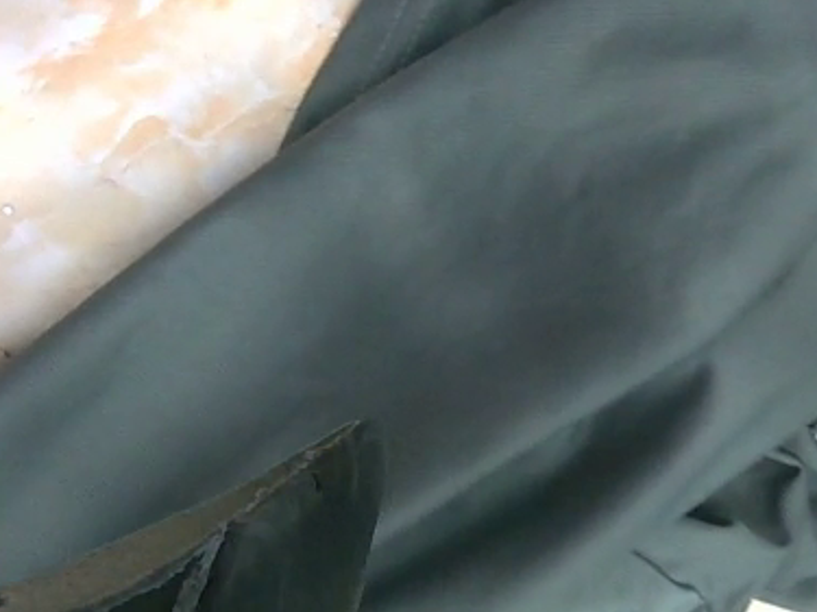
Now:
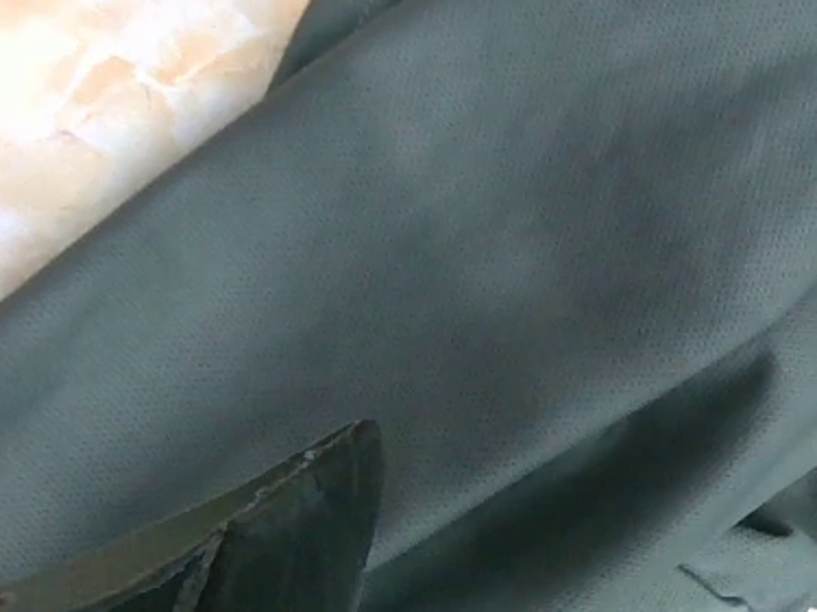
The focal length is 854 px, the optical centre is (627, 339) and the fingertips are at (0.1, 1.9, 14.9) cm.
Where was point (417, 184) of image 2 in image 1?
[411, 223]
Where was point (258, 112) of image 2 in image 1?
[274, 164]
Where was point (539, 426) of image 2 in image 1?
[514, 423]
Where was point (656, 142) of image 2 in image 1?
[613, 188]
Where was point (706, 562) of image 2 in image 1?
[659, 549]
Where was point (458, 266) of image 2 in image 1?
[445, 291]
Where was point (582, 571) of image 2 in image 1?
[552, 552]
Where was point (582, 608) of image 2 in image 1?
[552, 587]
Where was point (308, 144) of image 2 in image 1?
[317, 191]
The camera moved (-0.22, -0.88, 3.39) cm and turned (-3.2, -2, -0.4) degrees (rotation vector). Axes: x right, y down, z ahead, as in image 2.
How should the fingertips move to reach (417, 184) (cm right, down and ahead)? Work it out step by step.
Match in image 1: (411, 223)
Lens distortion: small
With the camera's turn undone = (411, 223) rotated by (3.2, 2, 0.4) degrees = (442, 174)
Shift in x = 442 − 417 = 25 px
Pixels from centre = 442 − 627 = -185 px
Depth = (focal length × move right − pixels from centre × move ahead) / shift = (854 × (-0.22) − (-185) × 3.39) / 25 = (-187.88 − (-627.15)) / 25 = 439.27 / 25 = 17.6 cm
Right of the camera = (x − centre x) × depth / focal length = (417 − 627) × 17.6 / 854 = -4.3 cm
Down from the camera = (y − centre y) × depth / focal length = (184 − 339) × 17.6 / 854 = -3.2 cm
From the fingertips = (right, down, depth) − fingertips = (-4.3, -3.2, 17.6) − (0.1, 1.9, 14.9) = (-4.4, -5.1, 2.7) cm
Would closing now pinch that exact spot? no
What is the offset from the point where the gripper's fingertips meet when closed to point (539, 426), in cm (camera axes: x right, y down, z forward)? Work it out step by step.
Match in image 1: (514, 423)
Lens distortion: small
With the camera's turn undone = (514, 423) rotated by (3.2, 2, 0.4) degrees = (544, 374)
Shift in y = 374 − 426 = -52 px
Pixels from centre = 374 − 339 = 35 px
Depth = (focal length × move down − pixels from centre × move ahead) / shift = (854 × (-0.88) − 35 × 3.39) / (-52) = (-751.52 − 118.65) / (-52) = -870.17 / (-52) = 16.7 cm
Right of the camera = (x − centre x) × depth / focal length = (539 − 627) × 16.7 / 854 = -1.7 cm
Down from the camera = (y − centre y) × depth / focal length = (426 − 339) × 16.7 / 854 = 1.7 cm
From the fingertips = (right, down, depth) − fingertips = (-1.7, 1.7, 16.7) − (0.1, 1.9, 14.9) = (-1.8, -0.2, 1.8) cm
Would closing now pinch that exact spot? maybe
